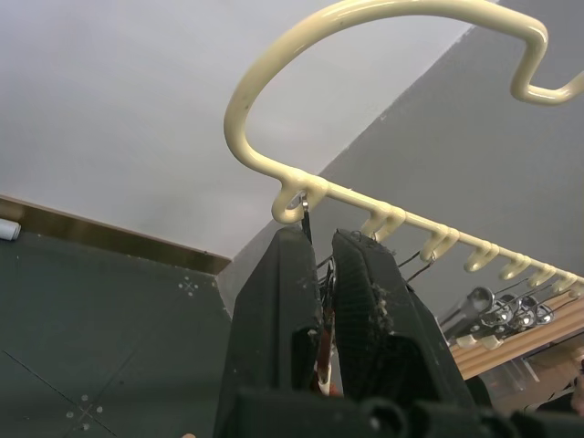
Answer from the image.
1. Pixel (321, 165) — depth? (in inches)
42.3 in
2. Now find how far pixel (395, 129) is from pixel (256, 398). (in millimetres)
940 mm
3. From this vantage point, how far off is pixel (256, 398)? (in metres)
0.049 m
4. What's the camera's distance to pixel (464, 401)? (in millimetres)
61 mm
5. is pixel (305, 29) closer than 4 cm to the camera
no
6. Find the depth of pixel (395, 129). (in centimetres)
91.5 cm
